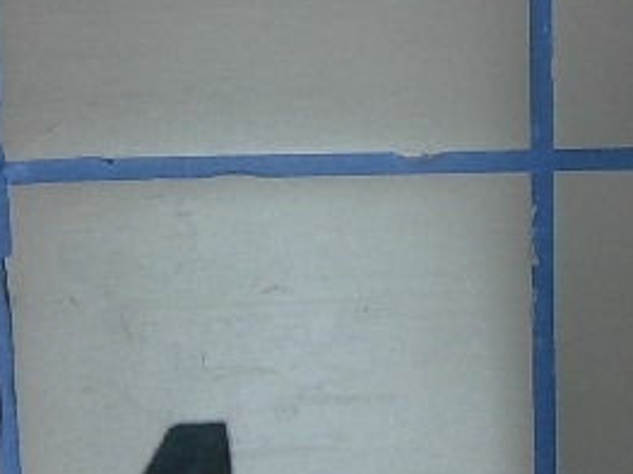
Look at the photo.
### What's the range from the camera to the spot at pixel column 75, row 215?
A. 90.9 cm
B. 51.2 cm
B. 51.2 cm

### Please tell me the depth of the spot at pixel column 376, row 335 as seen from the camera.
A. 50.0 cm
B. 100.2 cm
A. 50.0 cm

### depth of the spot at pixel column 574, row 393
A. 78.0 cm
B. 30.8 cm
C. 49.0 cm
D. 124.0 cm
C. 49.0 cm

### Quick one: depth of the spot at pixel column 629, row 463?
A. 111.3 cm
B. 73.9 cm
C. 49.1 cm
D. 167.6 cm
C. 49.1 cm

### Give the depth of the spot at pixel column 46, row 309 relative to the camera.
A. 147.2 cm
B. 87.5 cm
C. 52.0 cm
C. 52.0 cm

